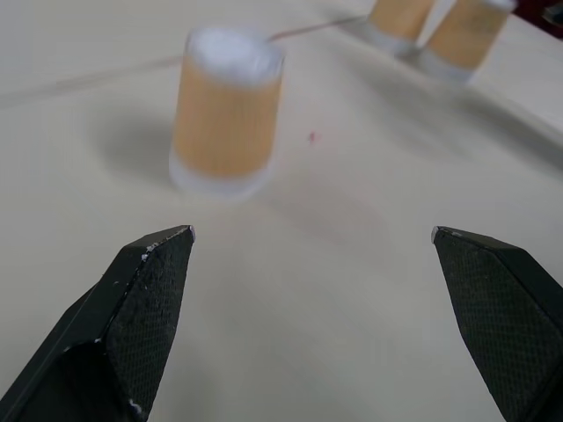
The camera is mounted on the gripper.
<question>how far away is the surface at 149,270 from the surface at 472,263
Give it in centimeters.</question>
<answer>7.4 cm</answer>
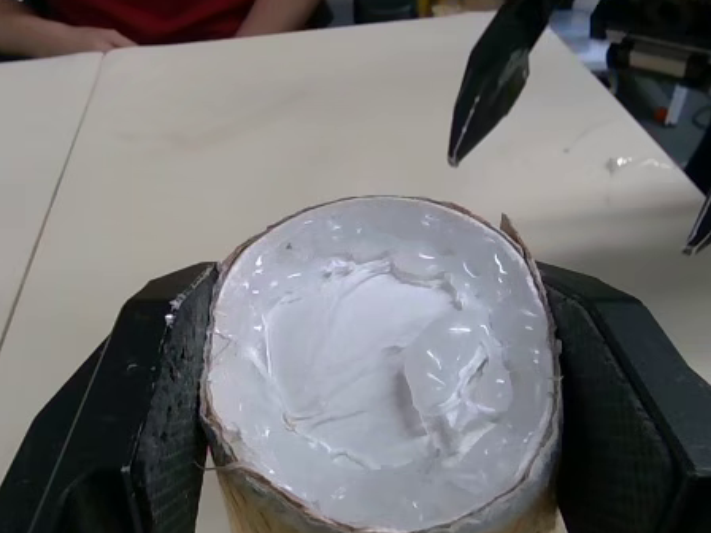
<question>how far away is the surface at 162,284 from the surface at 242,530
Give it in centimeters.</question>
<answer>3.6 cm</answer>
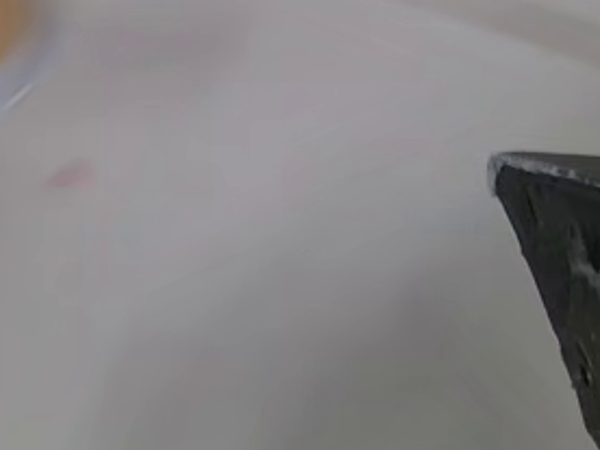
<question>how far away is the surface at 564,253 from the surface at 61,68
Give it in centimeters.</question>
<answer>26.3 cm</answer>
